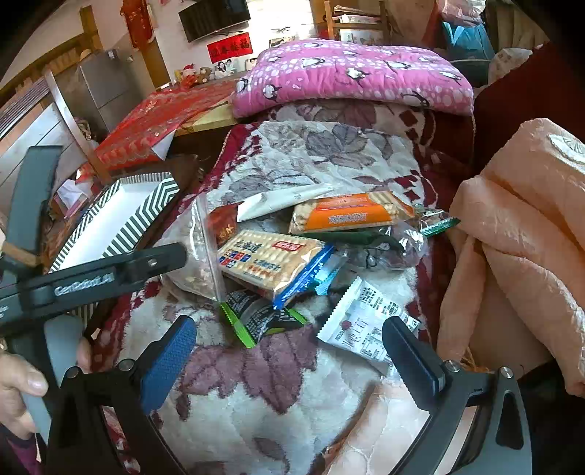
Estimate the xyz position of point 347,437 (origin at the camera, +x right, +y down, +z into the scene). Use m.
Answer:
(0.046, 0.144, 0.125)

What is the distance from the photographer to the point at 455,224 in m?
0.205

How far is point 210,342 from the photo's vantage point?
0.616ft

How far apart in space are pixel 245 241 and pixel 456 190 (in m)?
0.350

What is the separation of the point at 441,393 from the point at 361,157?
368 mm

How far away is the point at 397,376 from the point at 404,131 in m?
0.410

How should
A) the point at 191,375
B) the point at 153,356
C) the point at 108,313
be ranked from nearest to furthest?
1. the point at 153,356
2. the point at 191,375
3. the point at 108,313

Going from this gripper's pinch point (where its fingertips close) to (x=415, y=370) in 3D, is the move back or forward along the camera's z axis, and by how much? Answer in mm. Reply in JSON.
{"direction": "back", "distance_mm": 61}

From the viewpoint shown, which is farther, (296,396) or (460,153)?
(460,153)

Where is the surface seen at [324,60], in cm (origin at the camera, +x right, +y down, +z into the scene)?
(7.6, -40.7, 34.3)

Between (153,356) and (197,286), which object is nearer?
(153,356)

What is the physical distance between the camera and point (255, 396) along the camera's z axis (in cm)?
15.8

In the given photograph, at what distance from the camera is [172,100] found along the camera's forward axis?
1127mm

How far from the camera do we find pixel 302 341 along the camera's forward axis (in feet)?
0.607

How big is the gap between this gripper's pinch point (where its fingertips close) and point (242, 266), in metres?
0.075

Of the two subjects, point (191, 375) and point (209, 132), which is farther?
point (209, 132)

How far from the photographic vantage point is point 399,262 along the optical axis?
7.42 inches

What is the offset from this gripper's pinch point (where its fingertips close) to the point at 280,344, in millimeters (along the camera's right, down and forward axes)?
(-8, 43, 54)

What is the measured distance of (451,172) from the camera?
308 millimetres

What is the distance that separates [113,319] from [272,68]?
1.864ft

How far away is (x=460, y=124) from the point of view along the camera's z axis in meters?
0.287

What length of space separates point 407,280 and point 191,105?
108.9 cm

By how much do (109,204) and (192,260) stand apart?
0.392 metres

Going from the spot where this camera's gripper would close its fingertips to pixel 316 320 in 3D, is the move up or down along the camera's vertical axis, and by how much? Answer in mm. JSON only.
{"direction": "down", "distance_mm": 25}

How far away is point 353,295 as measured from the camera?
0.607 ft

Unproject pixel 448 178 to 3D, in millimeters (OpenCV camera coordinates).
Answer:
(284, -131, 310)

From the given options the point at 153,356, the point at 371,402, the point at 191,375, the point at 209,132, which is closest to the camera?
the point at 153,356
